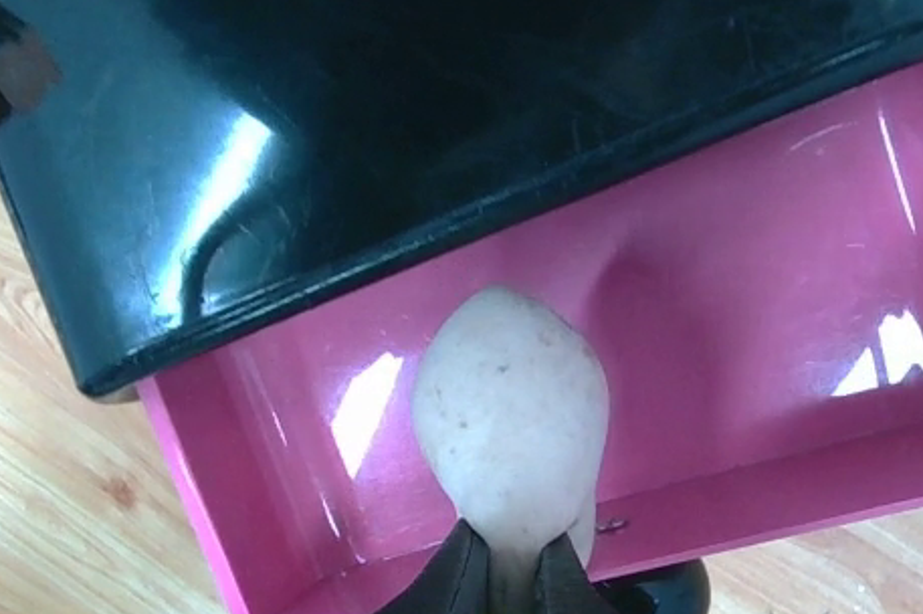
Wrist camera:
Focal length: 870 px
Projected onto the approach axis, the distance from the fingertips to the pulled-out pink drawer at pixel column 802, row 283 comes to 5.7 cm.
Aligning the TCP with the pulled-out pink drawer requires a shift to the right.
